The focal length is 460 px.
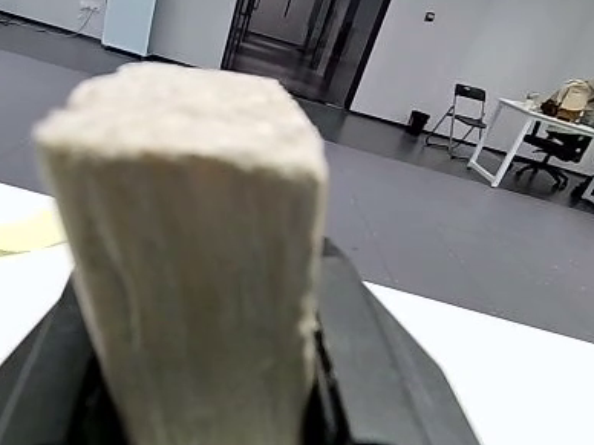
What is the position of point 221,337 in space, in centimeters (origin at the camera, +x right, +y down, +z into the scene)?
(-0.9, 1.4, 5.5)

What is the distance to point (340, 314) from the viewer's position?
0.063m

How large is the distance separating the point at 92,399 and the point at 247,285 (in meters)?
0.024

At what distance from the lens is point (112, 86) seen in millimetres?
56

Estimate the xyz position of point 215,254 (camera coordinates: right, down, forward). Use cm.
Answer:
(-0.9, 0.4, 5.2)

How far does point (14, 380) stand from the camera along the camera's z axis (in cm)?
5.4

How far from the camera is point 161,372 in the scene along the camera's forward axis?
0.184 feet

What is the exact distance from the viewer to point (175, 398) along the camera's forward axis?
0.190ft

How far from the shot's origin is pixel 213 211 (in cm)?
5.0

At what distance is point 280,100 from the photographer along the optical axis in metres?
0.062

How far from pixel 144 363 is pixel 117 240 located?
16mm

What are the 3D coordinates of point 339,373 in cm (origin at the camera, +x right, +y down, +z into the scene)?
(0.5, 1.8, 5.7)

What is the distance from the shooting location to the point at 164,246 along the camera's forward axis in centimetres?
5.1

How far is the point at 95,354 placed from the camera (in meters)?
0.058
